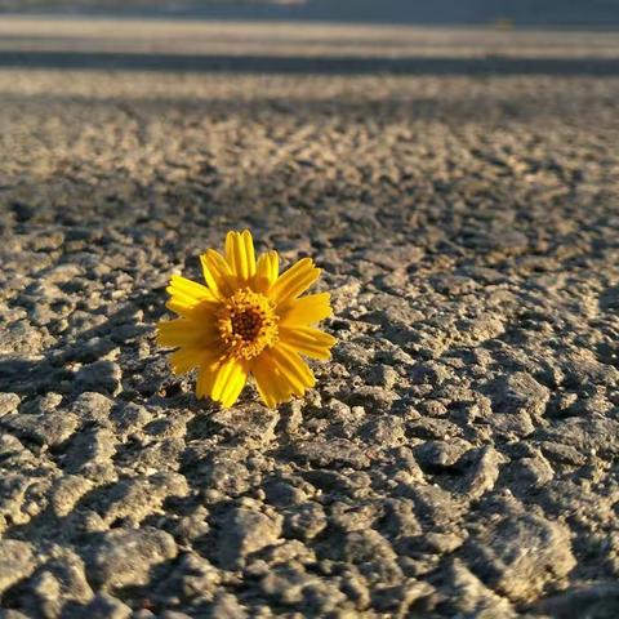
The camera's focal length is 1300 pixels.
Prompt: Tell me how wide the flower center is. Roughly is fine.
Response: Somewhere near 0.01 m.

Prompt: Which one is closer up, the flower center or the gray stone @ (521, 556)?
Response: Pretty sure it's the gray stone.

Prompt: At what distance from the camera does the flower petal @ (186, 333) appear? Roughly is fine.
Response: Its depth is about 0.19 m.

